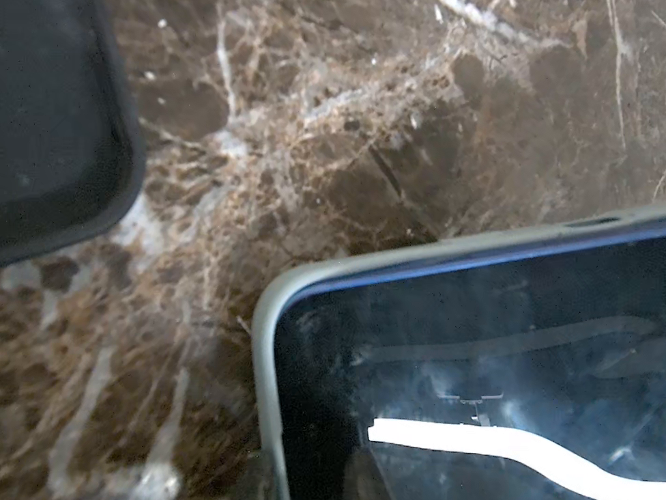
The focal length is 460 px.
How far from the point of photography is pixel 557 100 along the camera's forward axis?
184 mm

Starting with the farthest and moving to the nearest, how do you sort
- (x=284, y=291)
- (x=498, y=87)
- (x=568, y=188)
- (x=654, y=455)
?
(x=568, y=188) > (x=498, y=87) > (x=654, y=455) > (x=284, y=291)

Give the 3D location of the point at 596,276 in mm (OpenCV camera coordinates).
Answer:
(58, 5, 106)

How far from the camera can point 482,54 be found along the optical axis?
0.496ft

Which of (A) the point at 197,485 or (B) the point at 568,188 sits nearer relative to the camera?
(A) the point at 197,485

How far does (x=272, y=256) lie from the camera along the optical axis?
0.341ft

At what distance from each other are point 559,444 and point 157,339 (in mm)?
92

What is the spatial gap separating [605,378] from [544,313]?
2.2 centimetres

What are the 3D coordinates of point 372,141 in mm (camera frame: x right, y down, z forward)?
(10, -27, 122)

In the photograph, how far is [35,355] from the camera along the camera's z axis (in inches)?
2.96

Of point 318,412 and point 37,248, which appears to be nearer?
point 37,248

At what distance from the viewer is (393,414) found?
0.330 feet

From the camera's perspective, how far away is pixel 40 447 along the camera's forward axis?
0.251ft

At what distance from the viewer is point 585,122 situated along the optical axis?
0.200 m

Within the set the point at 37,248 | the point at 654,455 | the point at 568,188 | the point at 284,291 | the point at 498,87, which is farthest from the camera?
the point at 568,188

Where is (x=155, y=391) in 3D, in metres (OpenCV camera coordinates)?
(-0.034, 0.025, 0.089)

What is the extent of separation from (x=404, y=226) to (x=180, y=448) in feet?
0.253

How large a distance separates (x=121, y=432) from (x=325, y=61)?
0.287 feet

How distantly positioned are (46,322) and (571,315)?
0.106 metres

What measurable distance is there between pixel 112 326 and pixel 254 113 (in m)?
0.050

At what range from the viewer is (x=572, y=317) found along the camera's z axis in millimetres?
107

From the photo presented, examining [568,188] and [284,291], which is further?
[568,188]

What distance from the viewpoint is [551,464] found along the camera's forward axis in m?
0.111
